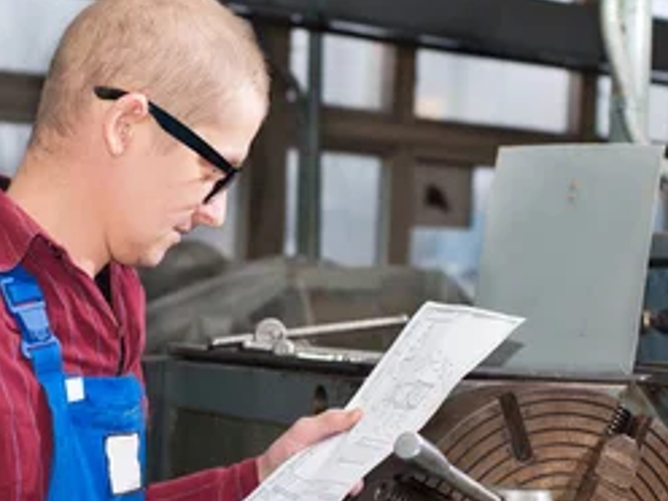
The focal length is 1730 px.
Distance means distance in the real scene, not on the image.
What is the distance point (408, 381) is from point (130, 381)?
0.21 m

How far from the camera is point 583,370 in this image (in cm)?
153

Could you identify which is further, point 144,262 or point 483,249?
point 483,249

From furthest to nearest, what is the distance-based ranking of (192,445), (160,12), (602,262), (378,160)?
(378,160)
(192,445)
(602,262)
(160,12)

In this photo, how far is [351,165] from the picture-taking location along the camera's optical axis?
6.37 m

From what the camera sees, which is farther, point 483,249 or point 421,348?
point 483,249

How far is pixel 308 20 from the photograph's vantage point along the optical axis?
4.67 meters

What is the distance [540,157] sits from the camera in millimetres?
1667

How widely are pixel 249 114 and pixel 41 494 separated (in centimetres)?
31

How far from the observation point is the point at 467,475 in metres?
1.26

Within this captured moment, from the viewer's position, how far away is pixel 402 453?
1.19 m

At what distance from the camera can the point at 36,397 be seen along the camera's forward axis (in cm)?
119

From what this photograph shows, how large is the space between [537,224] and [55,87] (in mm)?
572

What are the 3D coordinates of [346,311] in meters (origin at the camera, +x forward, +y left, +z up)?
(3.58, -0.02, -0.13)

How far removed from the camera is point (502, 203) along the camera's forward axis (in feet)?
5.57

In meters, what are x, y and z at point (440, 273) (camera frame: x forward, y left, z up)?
(3.92, -0.24, -0.05)

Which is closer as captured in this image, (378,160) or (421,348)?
(421,348)

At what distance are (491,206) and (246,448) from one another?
372 millimetres

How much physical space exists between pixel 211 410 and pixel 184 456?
114 mm

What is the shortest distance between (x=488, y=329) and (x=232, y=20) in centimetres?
30

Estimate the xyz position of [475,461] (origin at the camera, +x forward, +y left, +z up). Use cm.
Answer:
(133, -11, -16)

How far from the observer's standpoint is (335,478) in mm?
1285

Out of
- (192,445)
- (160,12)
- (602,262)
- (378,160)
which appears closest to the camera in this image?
(160,12)
